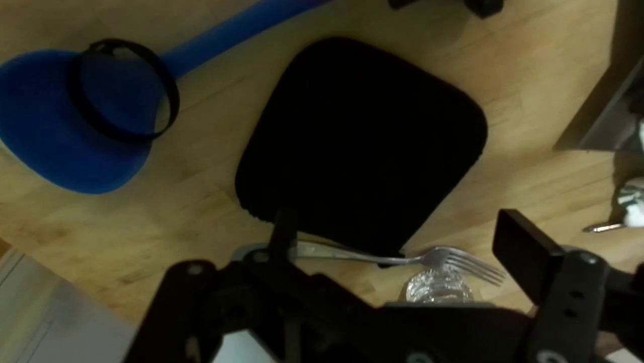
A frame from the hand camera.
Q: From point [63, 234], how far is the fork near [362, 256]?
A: About 10.3 inches.
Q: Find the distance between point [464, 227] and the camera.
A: The depth is 12.7 inches.
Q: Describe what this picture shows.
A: A gripper hovers over a light wooden surface holding a blue utensil with a black band on it, a black square pad with rounded corners, a metal fork and a crumpled shiny silver object.
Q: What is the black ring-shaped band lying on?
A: the blue utensil
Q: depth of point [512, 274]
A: Point [512, 274] sits about 5.7 inches away.
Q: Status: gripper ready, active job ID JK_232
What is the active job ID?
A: JK_232
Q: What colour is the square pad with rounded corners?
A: black
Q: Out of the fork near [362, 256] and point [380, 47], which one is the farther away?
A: The fork near [362, 256], it's more distant.
